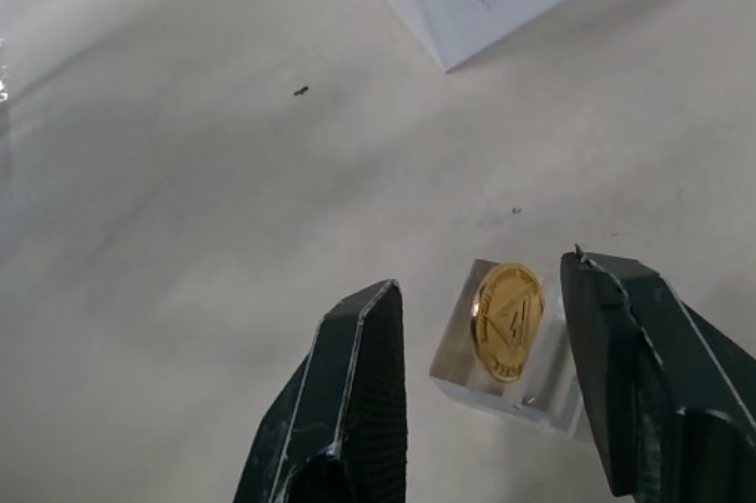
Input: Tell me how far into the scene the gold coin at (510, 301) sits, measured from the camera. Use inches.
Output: Approx. 4.3 inches.
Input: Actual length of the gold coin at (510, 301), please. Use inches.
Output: Approx. 0.8 inches.
